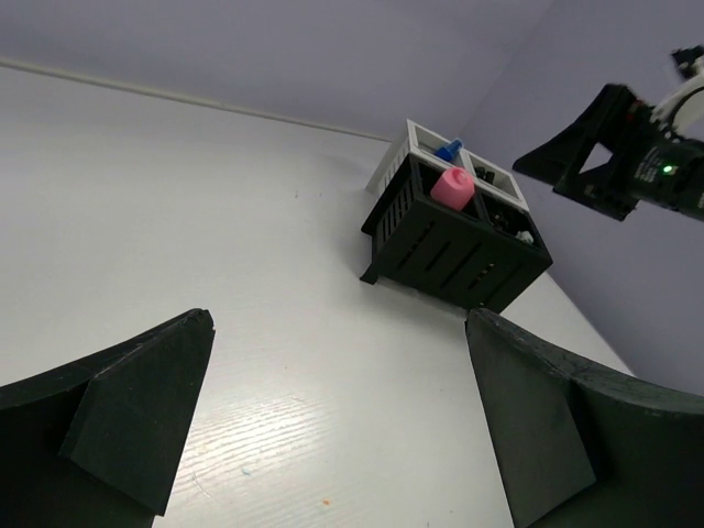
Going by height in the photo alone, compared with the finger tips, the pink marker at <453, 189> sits higher.
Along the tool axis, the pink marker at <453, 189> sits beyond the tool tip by 27.9cm.
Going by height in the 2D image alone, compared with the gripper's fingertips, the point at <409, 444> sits lower.
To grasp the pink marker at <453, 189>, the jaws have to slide right.
